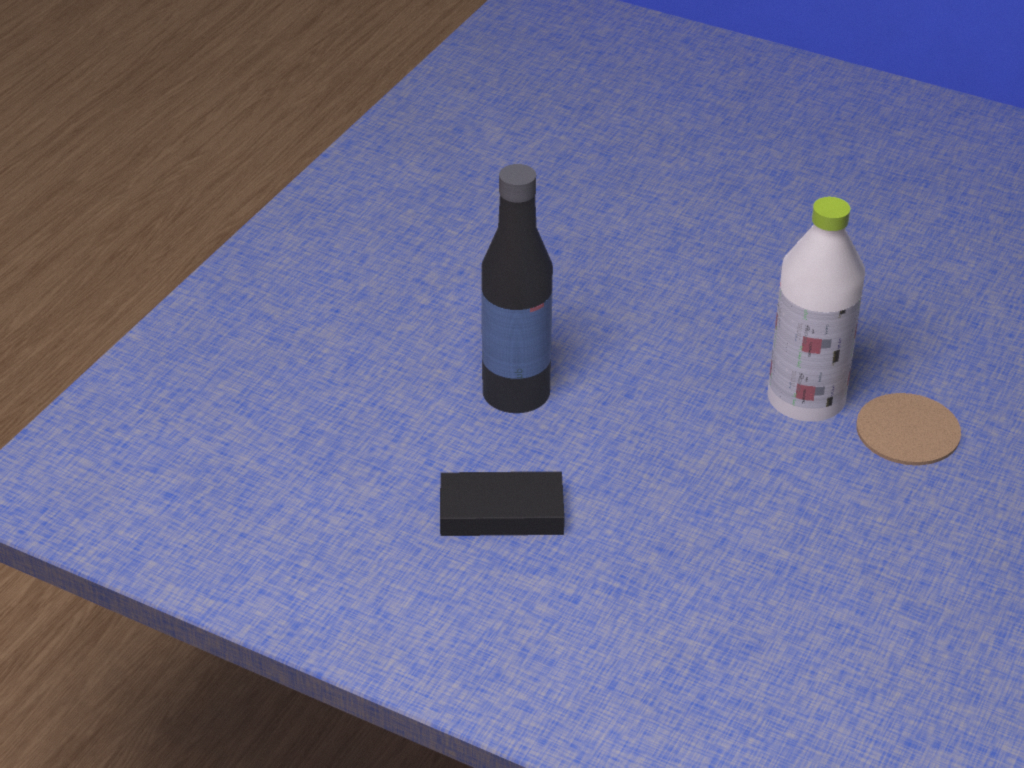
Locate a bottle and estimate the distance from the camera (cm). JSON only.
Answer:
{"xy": [516, 301], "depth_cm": 163.6}

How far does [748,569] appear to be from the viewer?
1575 mm

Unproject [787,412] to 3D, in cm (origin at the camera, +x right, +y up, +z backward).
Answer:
(24.0, -2.5, -171.2)

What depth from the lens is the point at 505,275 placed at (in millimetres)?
1624

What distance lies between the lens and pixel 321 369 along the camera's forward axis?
1761 mm

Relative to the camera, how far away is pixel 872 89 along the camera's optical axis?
2.117m

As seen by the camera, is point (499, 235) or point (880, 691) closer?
point (880, 691)

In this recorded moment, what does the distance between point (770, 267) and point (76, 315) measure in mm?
1265

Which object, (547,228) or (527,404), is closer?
(527,404)

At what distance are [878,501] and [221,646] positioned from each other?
1.806ft

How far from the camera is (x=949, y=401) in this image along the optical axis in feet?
5.678

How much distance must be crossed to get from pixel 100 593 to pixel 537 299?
0.428 meters

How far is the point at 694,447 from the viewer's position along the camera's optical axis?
1684mm

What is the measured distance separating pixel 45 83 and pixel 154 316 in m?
1.575

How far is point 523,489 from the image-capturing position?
1.614 metres

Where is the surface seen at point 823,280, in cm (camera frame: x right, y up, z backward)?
(25.6, 8.5, -161.6)

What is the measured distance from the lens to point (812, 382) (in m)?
1.681
